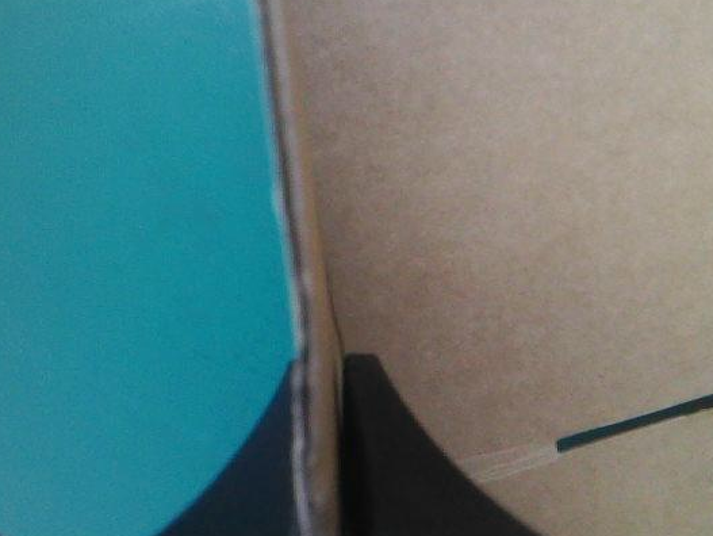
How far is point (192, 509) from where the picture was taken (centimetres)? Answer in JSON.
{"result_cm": 7.4}
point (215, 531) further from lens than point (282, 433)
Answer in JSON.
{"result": false}
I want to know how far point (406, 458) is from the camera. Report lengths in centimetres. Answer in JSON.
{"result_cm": 8.5}
